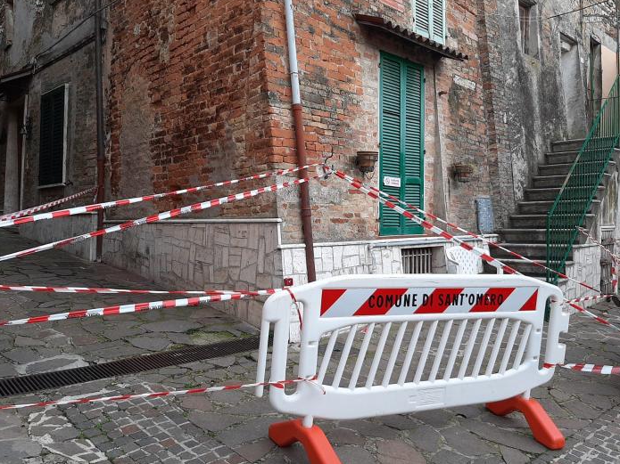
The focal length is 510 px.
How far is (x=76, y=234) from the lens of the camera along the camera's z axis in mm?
9361

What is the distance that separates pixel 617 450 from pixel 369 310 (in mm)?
2041

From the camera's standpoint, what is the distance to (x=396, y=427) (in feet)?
11.5

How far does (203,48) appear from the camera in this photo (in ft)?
21.4

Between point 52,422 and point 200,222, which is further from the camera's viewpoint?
point 200,222

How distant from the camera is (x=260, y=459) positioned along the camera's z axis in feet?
9.81

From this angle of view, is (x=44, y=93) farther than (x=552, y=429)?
Yes

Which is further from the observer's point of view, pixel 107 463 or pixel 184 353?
pixel 184 353

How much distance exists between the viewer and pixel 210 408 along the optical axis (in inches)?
145

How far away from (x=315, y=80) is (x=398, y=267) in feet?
9.01

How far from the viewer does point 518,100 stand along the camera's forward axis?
985 centimetres

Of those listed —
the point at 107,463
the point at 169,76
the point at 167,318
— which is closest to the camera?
the point at 107,463

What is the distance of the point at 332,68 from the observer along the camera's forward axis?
20.8 feet

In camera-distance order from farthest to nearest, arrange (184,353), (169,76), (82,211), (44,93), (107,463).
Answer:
(44,93) > (169,76) > (184,353) > (82,211) > (107,463)

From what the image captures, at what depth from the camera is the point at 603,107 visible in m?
8.98

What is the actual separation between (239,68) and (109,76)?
11.9 feet

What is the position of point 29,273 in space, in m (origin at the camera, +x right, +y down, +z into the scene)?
(-4.12, 0.62, 7.65)

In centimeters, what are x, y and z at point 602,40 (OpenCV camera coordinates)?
(736, -482, 1265)

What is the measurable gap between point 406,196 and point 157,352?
13.7ft

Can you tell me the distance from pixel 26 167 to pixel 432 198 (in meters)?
8.70

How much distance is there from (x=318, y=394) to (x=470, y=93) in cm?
722

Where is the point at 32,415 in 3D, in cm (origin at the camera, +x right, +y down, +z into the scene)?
(-183, 121, 343)

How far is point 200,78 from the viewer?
665cm
